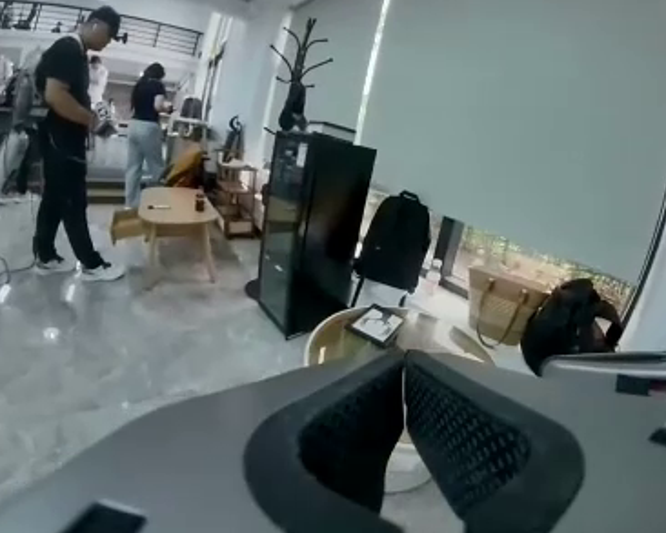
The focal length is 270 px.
Determine whether the spot at 483,130 is positioned at a distance of less than 2.5 ft from the camera. Answer in JSON.
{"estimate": false}
Determine whether the spot at 363,99 is positioned at a distance of less than 9 ft from the camera. Answer in JSON.
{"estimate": true}
Determine whether the spot at 250,191 is positioned at a distance of less than 20 ft from the camera. Answer in JSON.
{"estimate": true}
Determine whether the spot at 417,328 is positioned at a distance of less than 2 ft from the camera. Answer in JSON.
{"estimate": false}
Determine whether the spot at 592,153 is positioned at a distance of less than 4.3 ft from the camera. Answer in JSON.
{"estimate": true}
Determine whether the spot at 237,299 is positioned at a distance of less than 3 ft from the camera. Answer in JSON.
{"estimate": false}
i need the depth for the spot at 282,11
Give it in feet. Answer in JSON.
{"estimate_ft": 8.1}
How long would a straight line from the spot at 592,153 to the spot at 483,130 be (feet)? Answer in JSON.
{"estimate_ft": 1.7}
